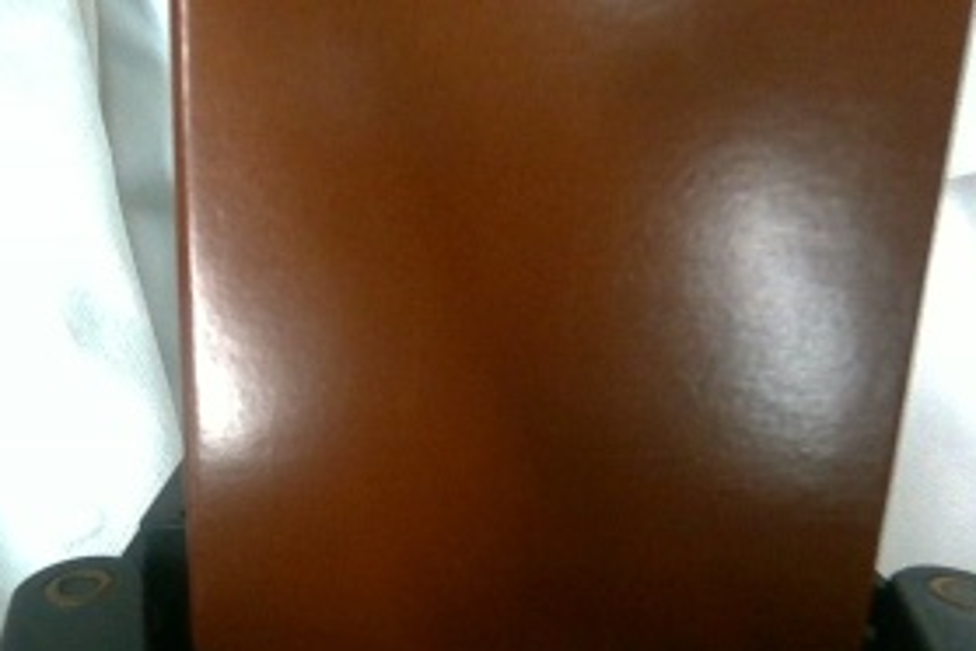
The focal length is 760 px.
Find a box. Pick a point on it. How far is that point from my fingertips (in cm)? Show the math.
Where the fingertips would meet: pixel (454, 463), depth: about 11.2 cm
Box: pixel (543, 404), depth: about 6.6 cm
Ahead = object depth - fingertip depth = 6.6 - 11.2 = -4.6 cm
Right of the fingertips: about 0.4 cm
Down from the fingertips: about -0.8 cm
Straight-line distance = sqrt(ahead^2 + right^2 + down^2) = sqrt((-4.6)^2 + 0.4^2 + (-0.8)^2) = 4.7 cm
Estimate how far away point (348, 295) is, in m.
0.065
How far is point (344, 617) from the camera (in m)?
0.071
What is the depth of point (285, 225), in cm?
6.4
